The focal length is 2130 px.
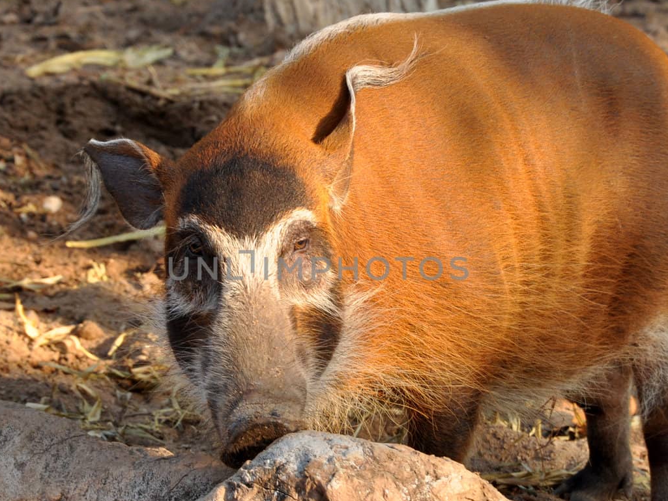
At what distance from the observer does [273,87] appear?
6.69m

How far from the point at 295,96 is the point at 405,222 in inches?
22.6

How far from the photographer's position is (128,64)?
13.8 metres

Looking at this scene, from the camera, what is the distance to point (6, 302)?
939 cm

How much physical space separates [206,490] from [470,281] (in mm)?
1406

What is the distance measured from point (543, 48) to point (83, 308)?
3.04 meters

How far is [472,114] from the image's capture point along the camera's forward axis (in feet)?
22.4

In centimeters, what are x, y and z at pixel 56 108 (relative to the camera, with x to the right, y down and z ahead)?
(-162, -83, 1245)

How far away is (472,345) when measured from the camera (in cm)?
672

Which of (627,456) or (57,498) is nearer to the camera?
(57,498)

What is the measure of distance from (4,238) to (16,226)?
0.73 ft

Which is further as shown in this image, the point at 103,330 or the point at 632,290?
the point at 103,330

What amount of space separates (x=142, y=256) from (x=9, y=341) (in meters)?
1.87

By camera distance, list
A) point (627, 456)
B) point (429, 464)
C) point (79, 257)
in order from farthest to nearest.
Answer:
point (79, 257) → point (627, 456) → point (429, 464)

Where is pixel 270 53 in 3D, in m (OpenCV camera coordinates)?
(-0.42, -1.31, 14.15)

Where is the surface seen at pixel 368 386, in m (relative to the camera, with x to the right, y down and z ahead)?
(0.11, 0.43, 6.73)

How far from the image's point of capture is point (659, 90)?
7365 mm

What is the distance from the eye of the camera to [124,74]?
526 inches

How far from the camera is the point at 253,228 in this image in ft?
19.5

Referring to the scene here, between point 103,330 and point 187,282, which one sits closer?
point 187,282

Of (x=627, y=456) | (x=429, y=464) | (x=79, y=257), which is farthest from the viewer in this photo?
(x=79, y=257)

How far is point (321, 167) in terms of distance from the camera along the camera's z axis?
6.19m

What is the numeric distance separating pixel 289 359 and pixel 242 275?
329 millimetres
